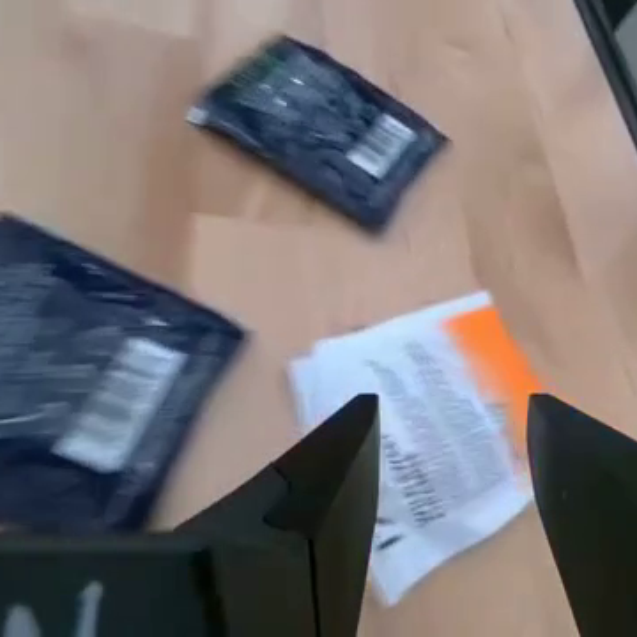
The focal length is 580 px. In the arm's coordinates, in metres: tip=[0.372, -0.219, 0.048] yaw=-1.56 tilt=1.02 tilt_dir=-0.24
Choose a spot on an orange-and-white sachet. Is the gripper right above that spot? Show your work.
Orange-and-white sachet: at (427, 434)
Where the gripper would land: (382, 496)
Gap right in the picture ≈ 0.012 m
Gap up in the picture ≈ 0.019 m
Picture right, in the arm's axes = (cos(yaw), sin(yaw)) = (cos(-1.56), sin(-1.56)) = (0.011, -1.000)
Picture up, in the arm's axes = (-sin(yaw), cos(yaw)) = (1.000, 0.011)
Move = gap right × picture right + gap up × picture up = 0.012 × (0.011, -1.000) + 0.019 × (1.000, 0.011) = (0.019, -0.012) m
Target = tip + move = (0.372, -0.219) + (0.019, -0.012) = (0.391, -0.231) m
Distance to move = √(0.019² + (-0.012)²) = 0.022 m
Lined up (within 0.02 m)? 0.022 ≥ 0.02, so no
